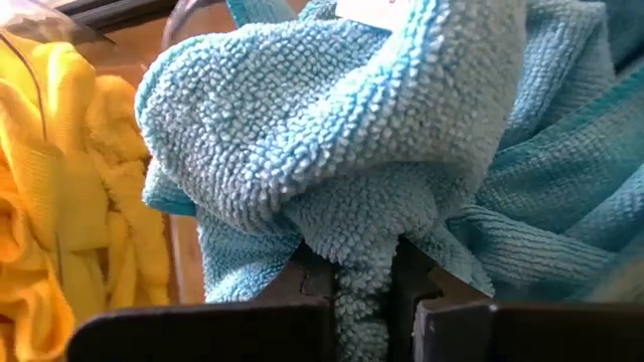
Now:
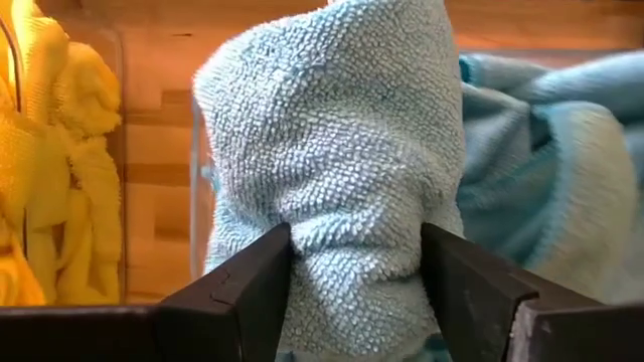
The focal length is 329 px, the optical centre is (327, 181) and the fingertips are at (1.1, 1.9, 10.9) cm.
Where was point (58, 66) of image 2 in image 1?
[88, 97]
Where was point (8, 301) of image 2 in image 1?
[40, 325]
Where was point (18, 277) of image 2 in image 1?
[50, 299]
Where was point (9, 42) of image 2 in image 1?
[32, 77]
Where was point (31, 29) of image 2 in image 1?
[59, 65]
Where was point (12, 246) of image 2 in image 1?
[47, 269]
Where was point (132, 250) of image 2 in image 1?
[180, 273]
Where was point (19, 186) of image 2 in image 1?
[44, 208]
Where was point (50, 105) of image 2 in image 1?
[83, 133]
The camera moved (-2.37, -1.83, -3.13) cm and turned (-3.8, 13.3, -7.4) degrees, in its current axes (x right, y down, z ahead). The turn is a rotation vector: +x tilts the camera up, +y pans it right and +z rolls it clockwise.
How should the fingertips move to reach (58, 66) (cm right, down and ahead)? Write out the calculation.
Match in image 1: (88, 97)
Lens distortion: small
Corrected for the turn = (88, 97) rotated by (3.8, -13.3, 7.4) degrees = (-45, 6)
Disparity in x = -45 − 58 = -103 px
Pixels from centre = -45 − 327 = -372 px
Depth = (focal length × move right − pixels from centre × move ahead) ÷ disparity = (329 × (-2.37) − (-372) × (-3.13)) ÷ (-103) = (-779.73 − 1164.36) ÷ (-103) = -1944.09 ÷ (-103) = 18.9 cm
Right of the camera ≈ -15.7 cm
Down from the camera ≈ -6.7 cm
From the fingertips = (right, down, depth) − fingertips = (-15.7, -6.7, 18.9) − (1.1, 1.9, 10.9) = (-16.8, -8.6, 8.0) cm
If I closed now, would that point be between the fingertips? no
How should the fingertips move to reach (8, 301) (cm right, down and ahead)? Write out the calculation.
Match in image 1: (40, 325)
Lens distortion: small
Corrected for the turn = (40, 325) rotated by (3.8, -13.3, 7.4) degrees = (-142, 284)
Disparity in x = -142 − 8 = -150 px
Pixels from centre = -142 − 327 = -469 px
Depth = (focal length × move right − pixels from centre × move ahead) ÷ disparity = (329 × (-2.37) − (-469) × (-3.13)) ÷ (-150) = (-779.73 − 1467.97) ÷ (-150) = -2247.7 ÷ (-150) = 15.0 cm
Right of the camera ≈ -14.7 cm
Down from the camera ≈ 5.5 cm
From the fingertips = (right, down, depth) − fingertips = (-14.7, 5.5, 15.0) − (1.1, 1.9, 10.9) = (-15.8, 3.6, 4.1) cm
If I closed now, would that point be between the fingertips? no
